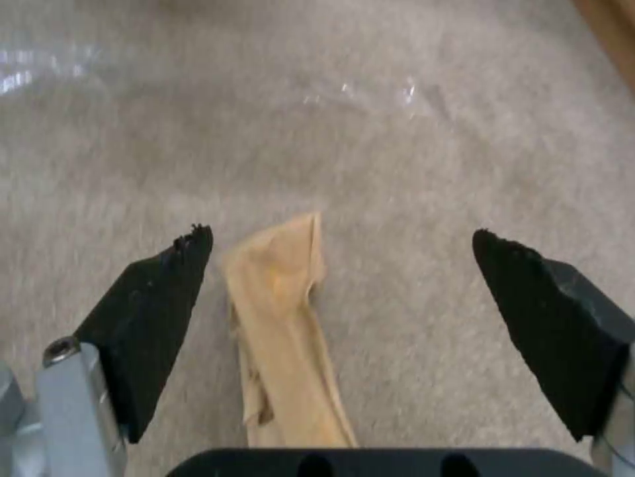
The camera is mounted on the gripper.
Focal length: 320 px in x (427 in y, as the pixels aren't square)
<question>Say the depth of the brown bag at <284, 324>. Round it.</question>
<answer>It's about 21 cm away.</answer>
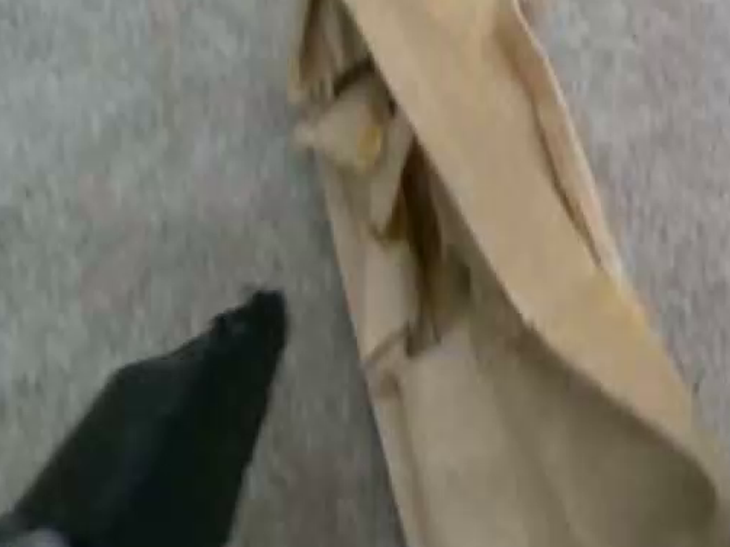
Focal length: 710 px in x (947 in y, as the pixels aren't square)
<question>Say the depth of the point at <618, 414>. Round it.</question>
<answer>It's about 11 cm away.</answer>
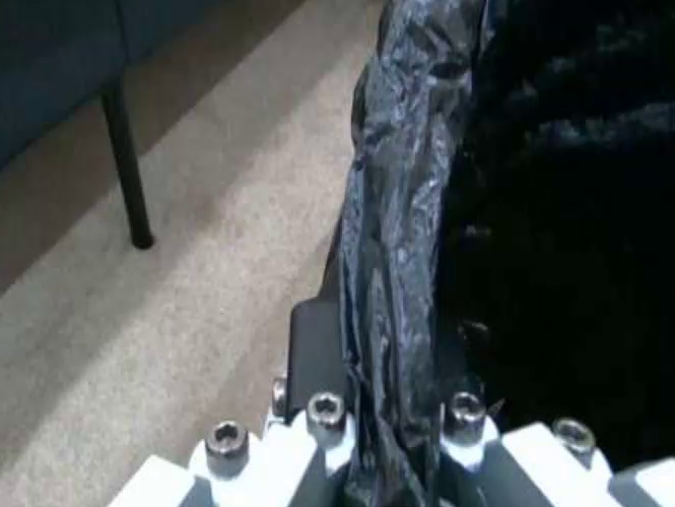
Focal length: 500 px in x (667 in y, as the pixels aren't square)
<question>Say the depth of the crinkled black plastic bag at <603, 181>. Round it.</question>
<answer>It's about 20 cm away.</answer>
